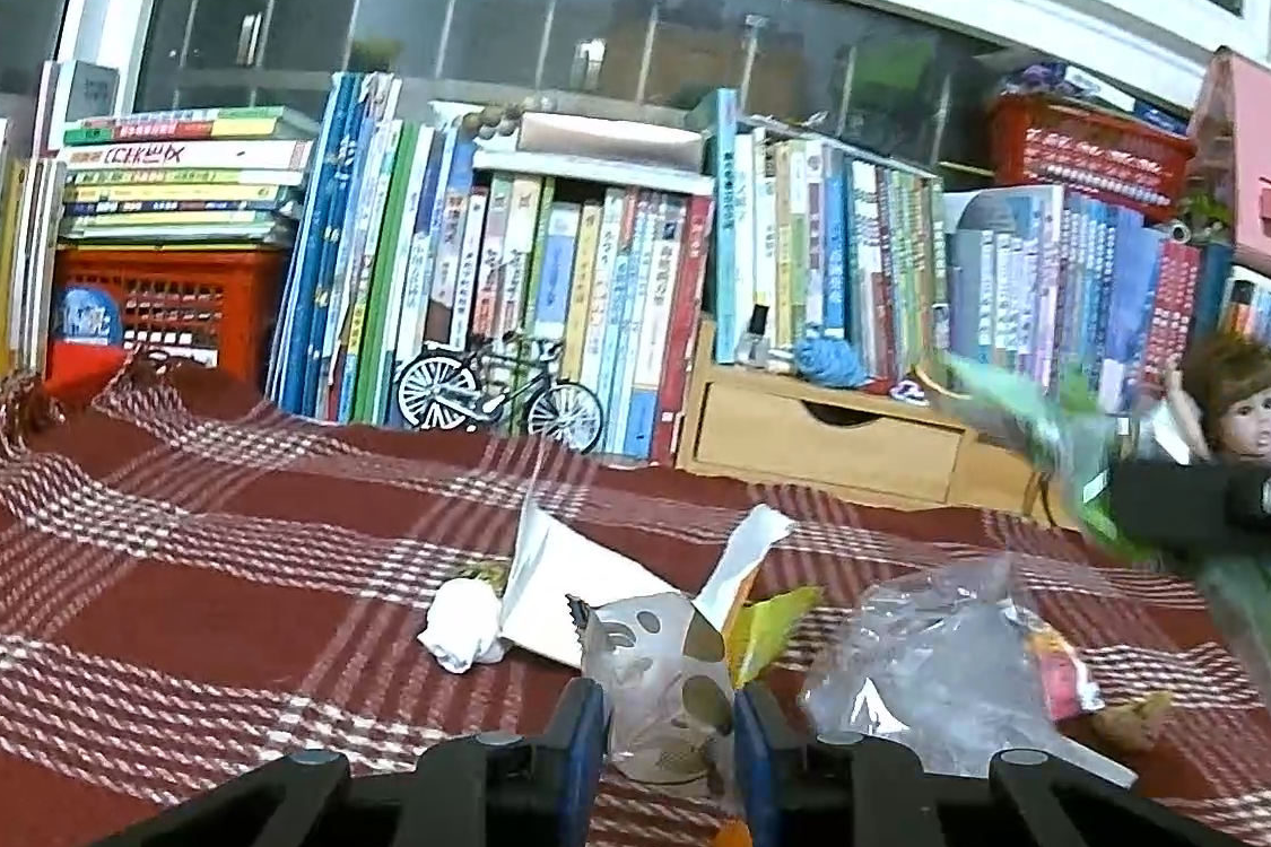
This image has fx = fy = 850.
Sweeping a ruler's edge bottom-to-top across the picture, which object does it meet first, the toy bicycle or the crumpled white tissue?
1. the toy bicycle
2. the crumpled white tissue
2.
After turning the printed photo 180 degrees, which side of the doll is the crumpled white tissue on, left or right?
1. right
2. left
1.
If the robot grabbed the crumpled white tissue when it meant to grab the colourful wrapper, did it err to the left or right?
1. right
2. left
2.
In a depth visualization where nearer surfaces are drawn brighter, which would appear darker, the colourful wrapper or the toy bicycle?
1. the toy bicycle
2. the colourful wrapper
1.
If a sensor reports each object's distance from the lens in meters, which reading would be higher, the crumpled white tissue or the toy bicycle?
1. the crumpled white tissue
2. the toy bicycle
2.
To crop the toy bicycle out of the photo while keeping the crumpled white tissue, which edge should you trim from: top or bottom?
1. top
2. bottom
1.
